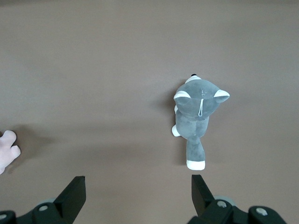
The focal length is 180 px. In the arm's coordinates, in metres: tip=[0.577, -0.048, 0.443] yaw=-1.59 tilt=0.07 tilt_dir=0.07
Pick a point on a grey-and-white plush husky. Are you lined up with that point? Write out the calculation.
Grey-and-white plush husky: pixel (198, 110)
Going straight down, the gripper lands at: (147, 124)
Error right in the picture ≈ 0.135 m
Error up in the picture ≈ 0.053 m
Picture right, in the arm's axes = (cos(yaw), sin(yaw)) = (cos(-1.59), sin(-1.59)) = (-0.019, -1.000)
Picture up, in the arm's axes = (-sin(yaw), cos(yaw)) = (1.000, -0.019)
Move = error right × picture right + error up × picture up = 0.135 × (-0.019, -1.000) + 0.053 × (1.000, -0.019) = (0.050, -0.136) m
Target = tip + move = (0.577, -0.048) + (0.050, -0.136) = (0.627, -0.184) m
Length of the move = √(0.050² + (-0.136)²) = 0.145 m
Lined up (within 0.02 m)? 0.145 ≥ 0.02, so no
